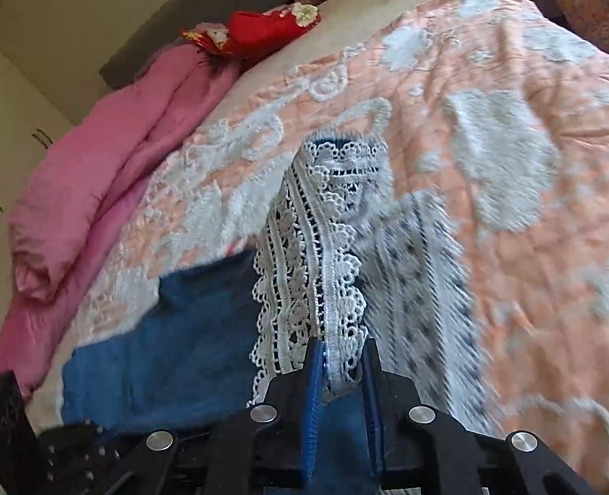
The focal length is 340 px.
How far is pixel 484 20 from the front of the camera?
374mm

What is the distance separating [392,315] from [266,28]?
41.73 inches

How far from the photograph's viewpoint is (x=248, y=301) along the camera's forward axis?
0.928 ft

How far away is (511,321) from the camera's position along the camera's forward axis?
16.0 cm

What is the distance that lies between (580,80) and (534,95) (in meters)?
0.057

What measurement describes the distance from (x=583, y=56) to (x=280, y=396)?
0.405 meters

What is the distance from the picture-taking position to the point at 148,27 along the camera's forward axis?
1.766 meters

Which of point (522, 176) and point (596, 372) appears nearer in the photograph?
point (596, 372)

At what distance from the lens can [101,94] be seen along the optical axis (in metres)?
2.219

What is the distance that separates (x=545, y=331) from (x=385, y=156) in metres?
0.212

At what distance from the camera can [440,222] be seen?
211 millimetres

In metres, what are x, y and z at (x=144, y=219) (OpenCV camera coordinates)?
(-0.325, -0.060, 0.625)

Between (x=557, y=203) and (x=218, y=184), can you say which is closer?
(x=557, y=203)

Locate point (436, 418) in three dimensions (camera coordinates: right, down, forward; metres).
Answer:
(0.030, 0.040, 0.067)

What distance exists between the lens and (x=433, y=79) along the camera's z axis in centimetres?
33.9

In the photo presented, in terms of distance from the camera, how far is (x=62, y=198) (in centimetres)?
59.2

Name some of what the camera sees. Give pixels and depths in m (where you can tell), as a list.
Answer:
- bed (590, 246): 0.148 m
- lace hem (311, 256)

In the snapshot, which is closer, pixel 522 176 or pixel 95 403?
pixel 522 176
